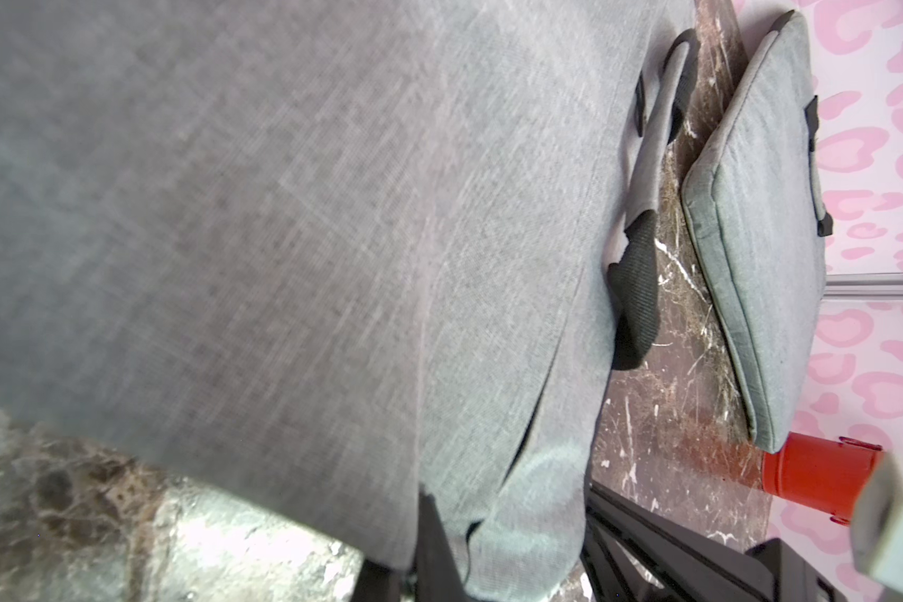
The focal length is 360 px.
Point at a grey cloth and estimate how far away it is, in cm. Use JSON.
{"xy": [751, 188], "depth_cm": 31.7}
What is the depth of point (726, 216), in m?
0.303
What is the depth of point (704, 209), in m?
0.308
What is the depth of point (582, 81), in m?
0.166
